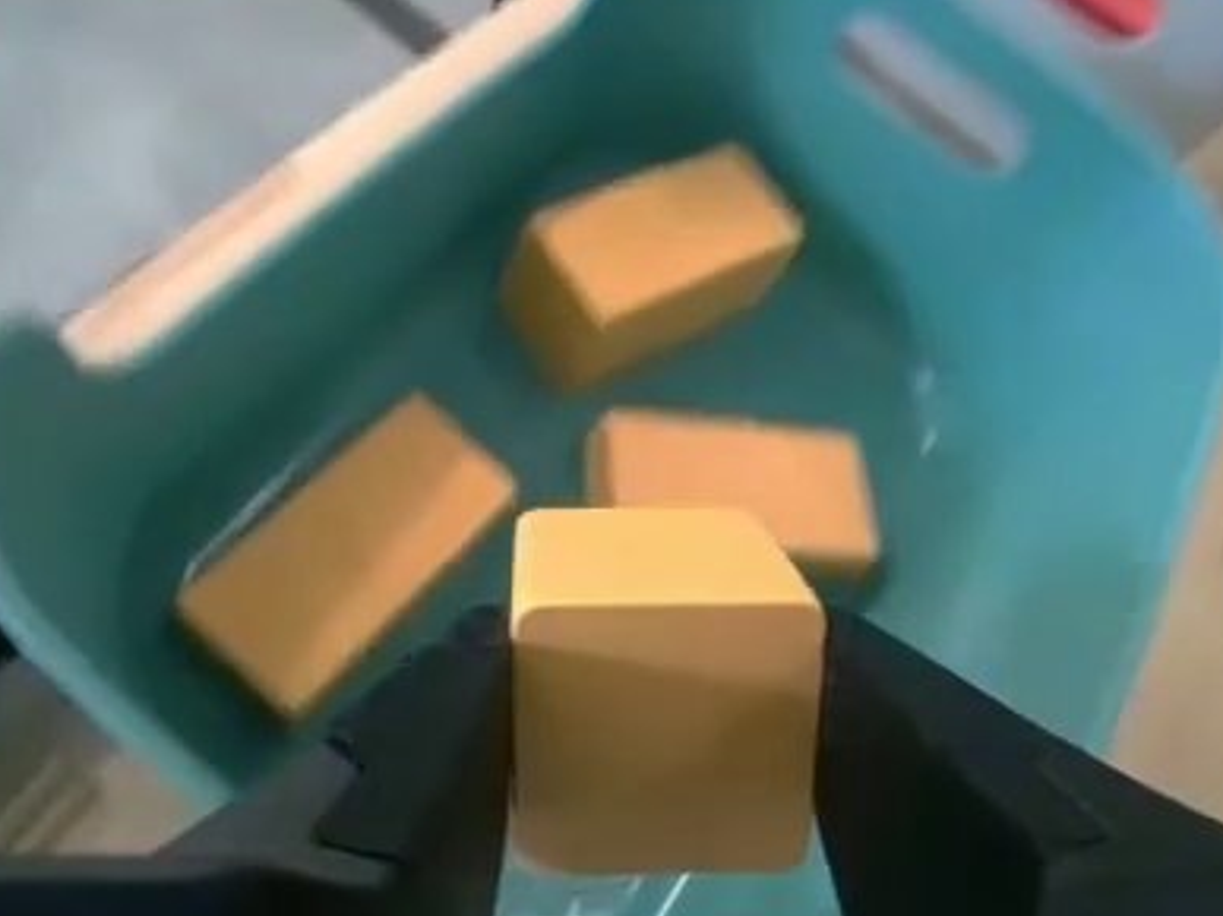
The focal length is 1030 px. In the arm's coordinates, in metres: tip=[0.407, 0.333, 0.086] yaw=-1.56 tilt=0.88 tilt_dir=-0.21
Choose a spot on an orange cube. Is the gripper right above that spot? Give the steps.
Orange cube: at (665, 680)
Going straight down, the gripper lands at: (664, 662)
Gap right in the picture ~ -0.005 m
Gap up in the picture ~ -0.007 m
Picture right, in the arm's axes = (cos(yaw), sin(yaw)) = (cos(-1.56), sin(-1.56)) = (0.011, -1.000)
Picture up, in the arm's axes = (-sin(yaw), cos(yaw)) = (1.000, 0.011)
Move = gap right * picture right + gap up * picture up = -0.005 * (0.011, -1.000) + (-0.007) * (1.000, 0.011) = (-0.007, 0.005) m
Goal = tip + move = (0.407, 0.333) + (-0.007, 0.005) = (0.400, 0.338) m
Distance to move = sqrt((-0.007)**2 + 0.005**2) = 0.009 m
Lined up (within 0.02 m)? 0.009 < 0.02, so yes
